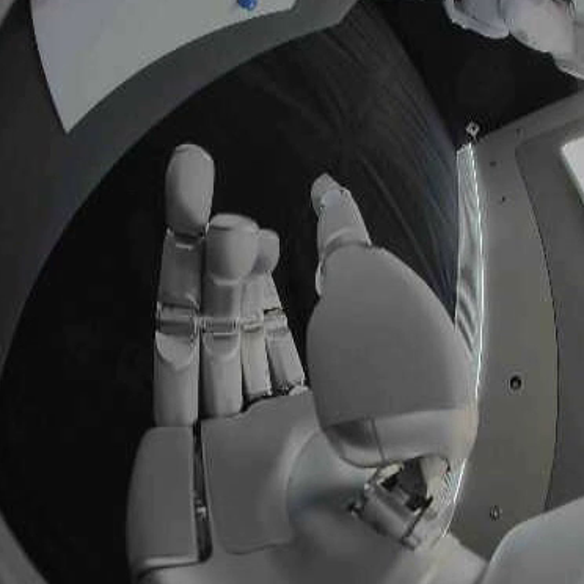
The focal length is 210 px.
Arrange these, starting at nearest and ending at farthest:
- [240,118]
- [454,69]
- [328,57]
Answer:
[240,118]
[328,57]
[454,69]

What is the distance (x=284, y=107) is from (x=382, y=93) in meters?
0.919

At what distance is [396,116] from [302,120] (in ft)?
3.016

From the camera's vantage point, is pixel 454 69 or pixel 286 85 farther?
pixel 454 69

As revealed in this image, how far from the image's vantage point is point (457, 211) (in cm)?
166.4

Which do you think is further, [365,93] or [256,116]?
[365,93]

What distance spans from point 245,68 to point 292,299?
69.9cm

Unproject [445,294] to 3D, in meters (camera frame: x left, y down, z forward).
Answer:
(-1.131, 0.035, 1.311)

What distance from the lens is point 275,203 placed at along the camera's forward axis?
0.641 metres

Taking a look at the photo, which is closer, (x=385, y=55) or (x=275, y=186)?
(x=275, y=186)

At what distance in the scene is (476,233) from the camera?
1.545 metres

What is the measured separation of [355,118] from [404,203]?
48.8 cm

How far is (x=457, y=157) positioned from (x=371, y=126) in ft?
6.528

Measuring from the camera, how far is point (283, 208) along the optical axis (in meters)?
0.659

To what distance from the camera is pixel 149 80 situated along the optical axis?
0.161m

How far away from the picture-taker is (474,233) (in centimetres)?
154.8

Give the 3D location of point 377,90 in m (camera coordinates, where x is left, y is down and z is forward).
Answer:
(-0.559, -1.072, 1.066)

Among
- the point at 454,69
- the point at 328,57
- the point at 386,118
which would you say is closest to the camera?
the point at 328,57

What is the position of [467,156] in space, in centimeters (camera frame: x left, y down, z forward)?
(-224.6, -136.5, 188.3)

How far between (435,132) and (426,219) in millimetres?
1108

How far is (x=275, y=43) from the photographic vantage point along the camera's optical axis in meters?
0.329

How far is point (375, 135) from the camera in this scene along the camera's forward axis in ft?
3.255

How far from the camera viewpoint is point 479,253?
1.480m
